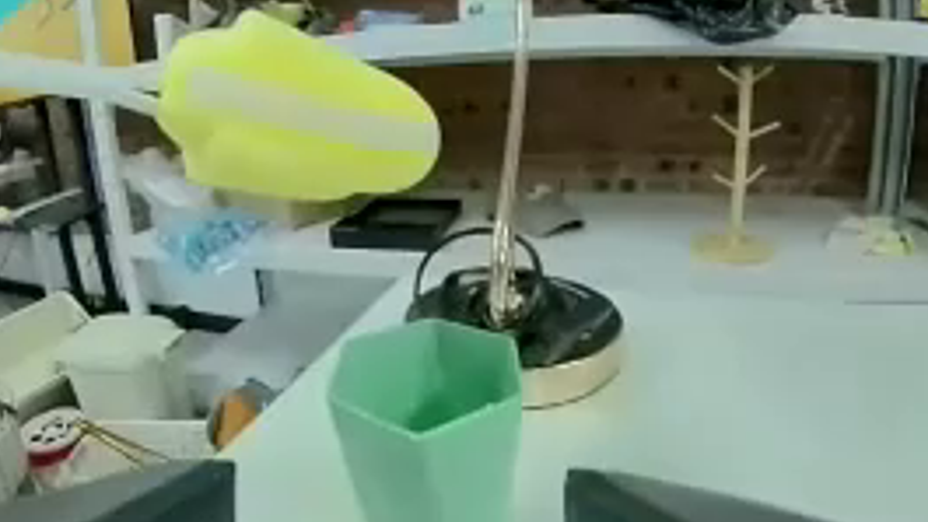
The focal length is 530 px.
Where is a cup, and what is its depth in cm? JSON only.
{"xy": [421, 394], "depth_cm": 20.4}
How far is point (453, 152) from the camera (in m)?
1.61
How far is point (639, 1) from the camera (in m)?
0.78
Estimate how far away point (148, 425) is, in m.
1.12
